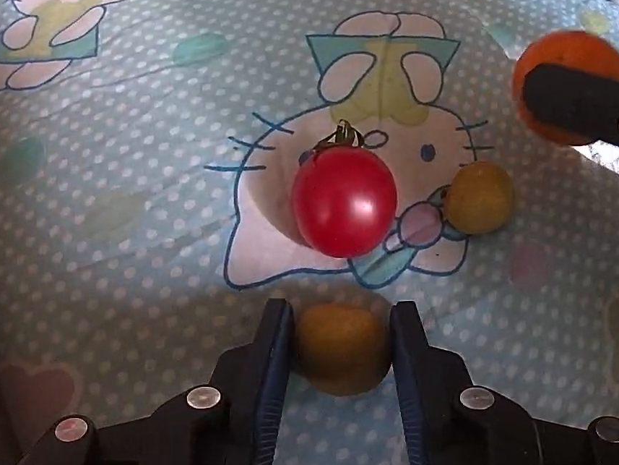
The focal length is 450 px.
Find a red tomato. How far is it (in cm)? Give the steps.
Location: (344, 197)
Opposite edges: (344, 146), (344, 257)
Span in pixels = 257 - 146 = 111 px
Real span ≈ 3.1 cm
Depth = focal length * real span / span in pixels = 450 * 3.1 / 111 = 12.6 cm
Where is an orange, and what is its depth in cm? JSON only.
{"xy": [569, 47], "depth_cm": 12.6}
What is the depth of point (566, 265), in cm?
13.8
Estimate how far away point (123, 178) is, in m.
0.132
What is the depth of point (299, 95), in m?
0.157
